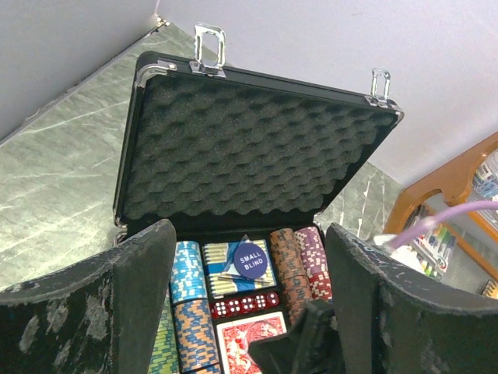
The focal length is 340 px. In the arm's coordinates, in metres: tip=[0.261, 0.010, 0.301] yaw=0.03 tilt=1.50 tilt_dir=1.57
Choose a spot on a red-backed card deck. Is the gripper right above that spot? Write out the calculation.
Red-backed card deck: at (251, 329)
Spot straight below the gripper: (134, 339)
Offset right in the image: about 0.128 m
Offset up in the image: about 0.019 m
Image right, in the arm's axes = (cos(yaw), sin(yaw)) = (cos(0.03), sin(0.03)) = (1.000, 0.030)
Image up, in the arm's axes = (-sin(yaw), cos(yaw)) = (-0.030, 1.000)
Move = offset right * image right + offset up * image up = 0.128 * (1.000, 0.030) + 0.019 * (-0.030, 1.000) = (0.127, 0.023) m
Goal = tip + move = (0.261, 0.010) + (0.127, 0.023) = (0.388, 0.033) m
Distance to move = sqrt(0.127^2 + 0.023^2) = 0.129 m
Lined up (within 0.02 m)? 0.129 >= 0.02, so no
